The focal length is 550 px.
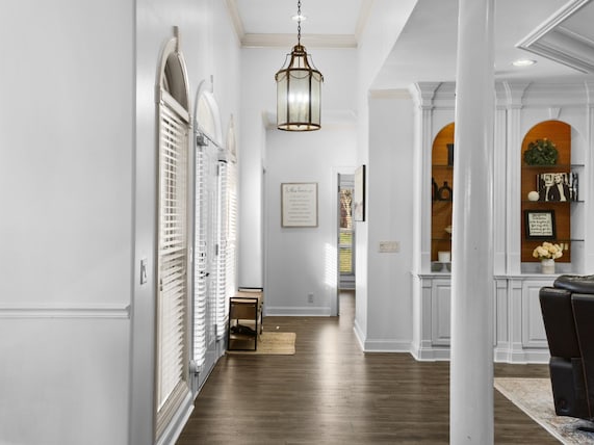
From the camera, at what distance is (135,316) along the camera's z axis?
2.55m

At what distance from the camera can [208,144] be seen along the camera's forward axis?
4.71 meters

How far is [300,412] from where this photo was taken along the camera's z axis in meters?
3.84

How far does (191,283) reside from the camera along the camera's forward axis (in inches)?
155

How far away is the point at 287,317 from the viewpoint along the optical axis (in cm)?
788

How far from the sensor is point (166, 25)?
10.0ft

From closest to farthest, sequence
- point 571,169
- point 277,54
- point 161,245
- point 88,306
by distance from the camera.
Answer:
point 88,306 → point 161,245 → point 571,169 → point 277,54

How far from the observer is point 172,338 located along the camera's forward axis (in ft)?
11.3

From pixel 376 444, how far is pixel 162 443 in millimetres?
1230

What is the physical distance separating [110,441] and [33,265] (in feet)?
2.78

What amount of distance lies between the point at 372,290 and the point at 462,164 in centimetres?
344

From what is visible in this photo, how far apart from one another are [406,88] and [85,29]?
3.83m

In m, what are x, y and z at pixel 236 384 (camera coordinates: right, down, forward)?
(-0.49, 1.32, 4.52)

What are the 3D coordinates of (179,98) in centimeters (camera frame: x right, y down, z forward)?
(-78, -82, 366)

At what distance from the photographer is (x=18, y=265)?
97.7 inches

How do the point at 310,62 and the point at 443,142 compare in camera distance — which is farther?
the point at 310,62

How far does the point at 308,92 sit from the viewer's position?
16.0 feet

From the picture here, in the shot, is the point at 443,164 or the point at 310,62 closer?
the point at 443,164

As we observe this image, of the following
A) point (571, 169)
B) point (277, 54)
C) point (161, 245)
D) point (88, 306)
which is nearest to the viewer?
point (88, 306)

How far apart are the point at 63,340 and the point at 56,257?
0.37 m

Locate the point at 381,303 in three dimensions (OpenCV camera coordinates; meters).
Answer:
(0.89, 0.85, 5.80)

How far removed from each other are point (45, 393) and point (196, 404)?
5.49 feet

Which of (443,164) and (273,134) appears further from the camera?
(273,134)
